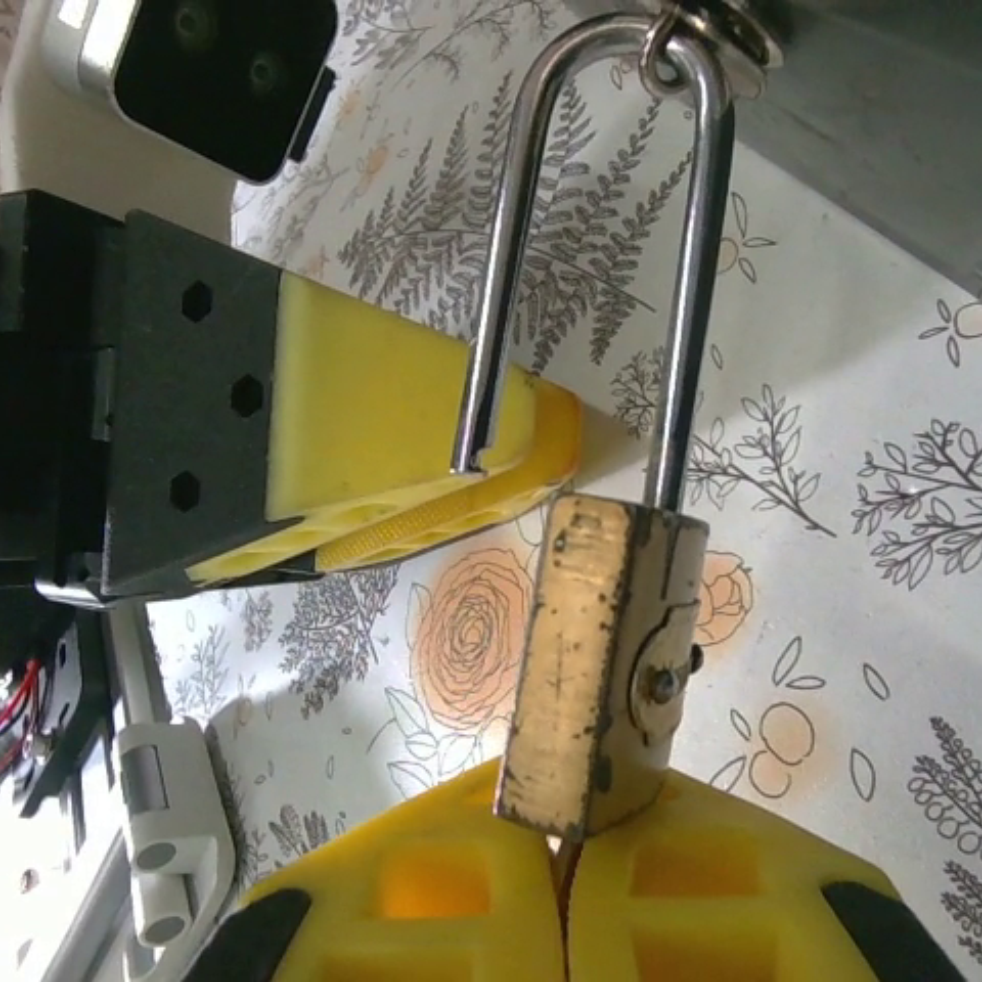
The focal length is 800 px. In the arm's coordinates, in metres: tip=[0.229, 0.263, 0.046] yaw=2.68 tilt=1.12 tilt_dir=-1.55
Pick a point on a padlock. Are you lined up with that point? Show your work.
Padlock: pixel (610, 663)
Going straight down, the gripper lands at: (730, 814)
Offset right in the picture ~ 0.027 m, ignoring height (the point only appears left of the landing spot because of the viewpoint)
Offset up in the picture ~ 0.007 m
Picture right, in the arm's axes = (cos(yaw), sin(yaw)) = (cos(2.68), sin(2.68)) = (-0.895, 0.445)
Picture up, in the arm's axes = (-sin(yaw), cos(yaw)) = (-0.445, -0.895)
Move = offset right * picture right + offset up * picture up = 0.027 * (-0.895, 0.445) + 0.007 * (-0.445, -0.895) = (-0.027, 0.006) m
Target = tip + move = (0.229, 0.263) + (-0.027, 0.006) = (0.202, 0.269) m
Length of the move = sqrt((-0.027)**2 + 0.006**2) = 0.028 m
Lined up (within 0.02 m)? 0.028 >= 0.02, so no
